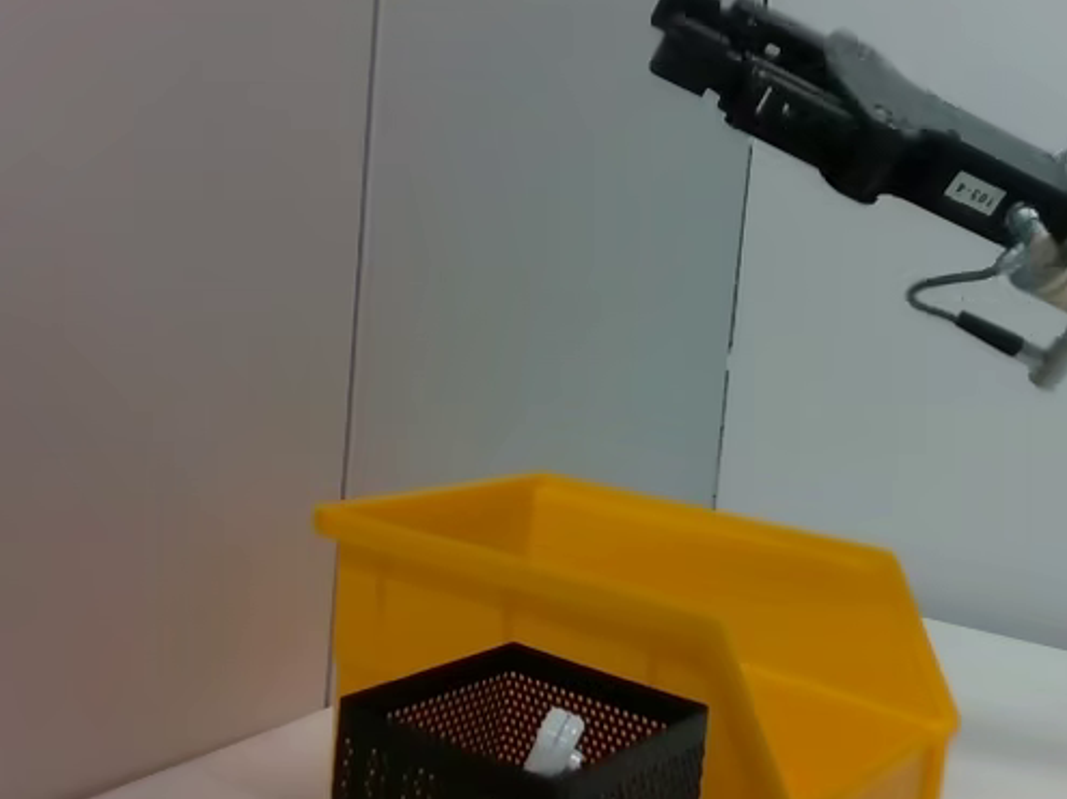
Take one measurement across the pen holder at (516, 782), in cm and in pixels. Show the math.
Real size ≈ 9.7 cm
Edge pixels: (335, 765), (701, 765)
Size in the image = 701 - 335 = 366 px
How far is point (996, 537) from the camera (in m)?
0.909
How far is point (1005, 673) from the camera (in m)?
0.798
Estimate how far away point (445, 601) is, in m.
0.482
